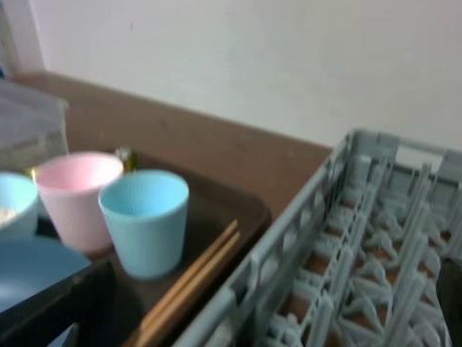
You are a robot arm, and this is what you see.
Q1. Would you say the pinkish-white cup is less than 0.4 m from the gripper's fingertips?
A1. yep

